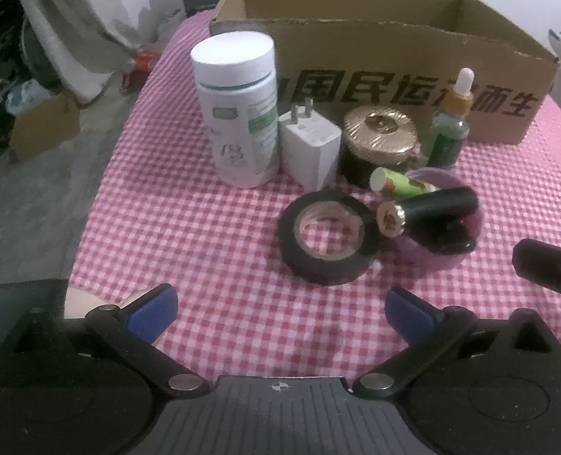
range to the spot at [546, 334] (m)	0.067
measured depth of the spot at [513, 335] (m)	0.071
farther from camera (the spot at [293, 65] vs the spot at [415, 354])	spot at [293, 65]
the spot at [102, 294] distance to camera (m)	0.197
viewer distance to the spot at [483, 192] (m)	0.238
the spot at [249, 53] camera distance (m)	0.167
